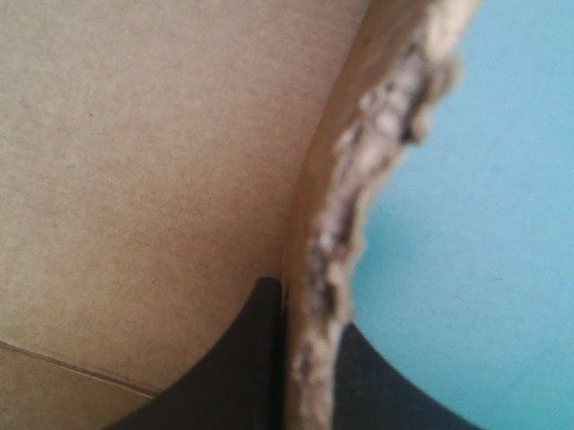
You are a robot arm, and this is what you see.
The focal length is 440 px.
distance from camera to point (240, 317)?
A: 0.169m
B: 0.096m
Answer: B
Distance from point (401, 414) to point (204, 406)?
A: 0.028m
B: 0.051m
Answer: A
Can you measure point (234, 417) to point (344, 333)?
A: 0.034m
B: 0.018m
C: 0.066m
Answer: A
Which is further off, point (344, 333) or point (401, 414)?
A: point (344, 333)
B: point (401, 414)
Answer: A
